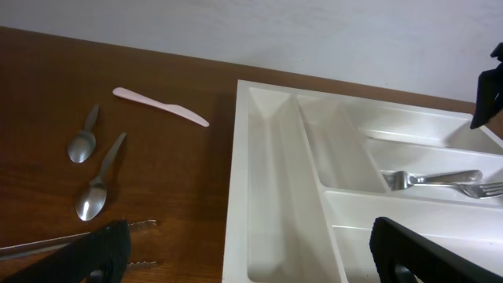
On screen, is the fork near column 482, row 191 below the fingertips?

No.

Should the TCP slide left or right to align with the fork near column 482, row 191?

My answer: right.

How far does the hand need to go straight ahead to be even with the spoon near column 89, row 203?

About 12.6 cm along the axis.

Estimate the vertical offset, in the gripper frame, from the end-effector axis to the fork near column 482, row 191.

Move 16.1 cm down.

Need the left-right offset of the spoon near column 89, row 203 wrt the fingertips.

Just about 16.0 cm left.

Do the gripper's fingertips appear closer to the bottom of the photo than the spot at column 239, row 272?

No.

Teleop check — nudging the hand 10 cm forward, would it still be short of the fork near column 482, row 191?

Yes.

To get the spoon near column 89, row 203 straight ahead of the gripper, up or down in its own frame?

Move down.

